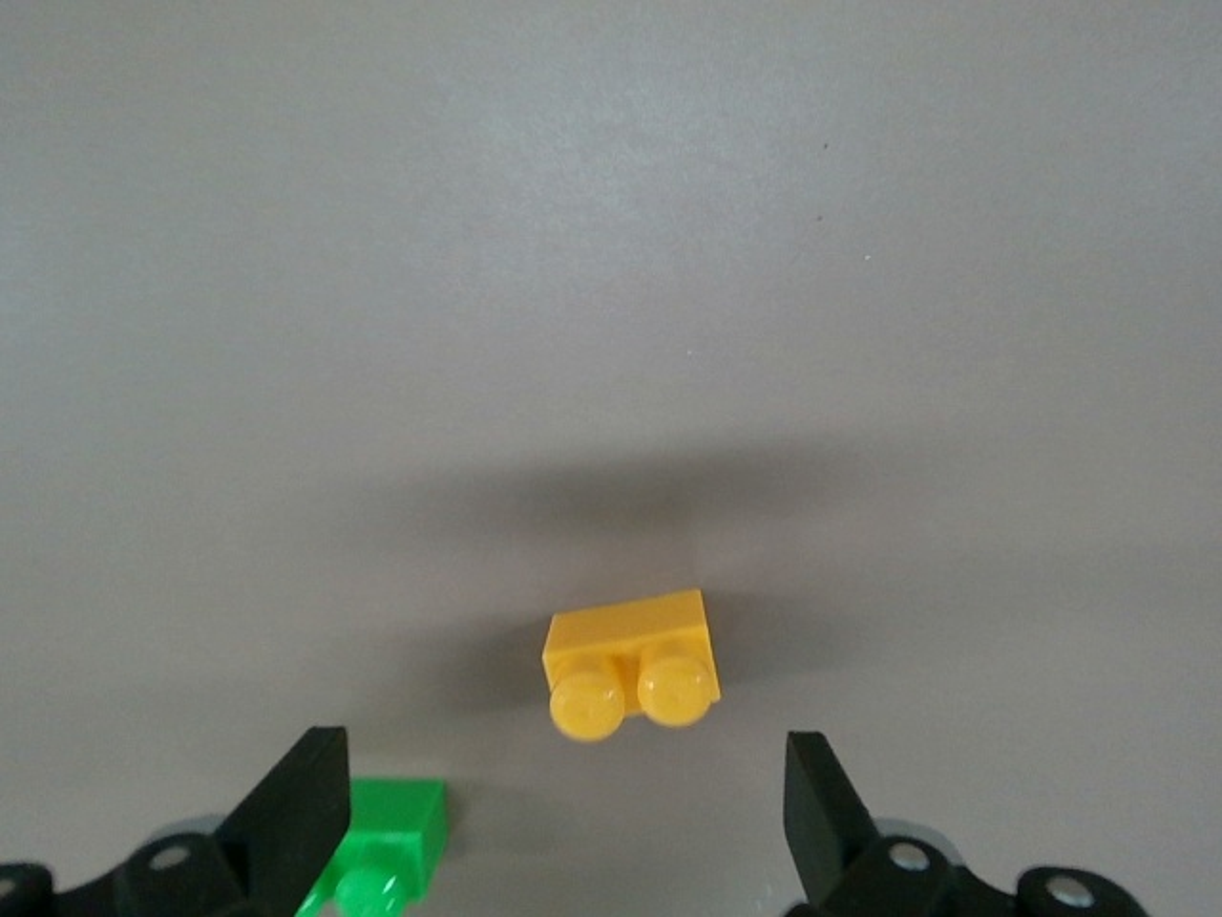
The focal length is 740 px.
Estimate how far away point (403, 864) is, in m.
0.281
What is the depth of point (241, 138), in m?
0.256
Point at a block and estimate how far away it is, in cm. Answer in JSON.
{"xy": [621, 660], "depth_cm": 26.6}
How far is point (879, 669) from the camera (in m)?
0.300
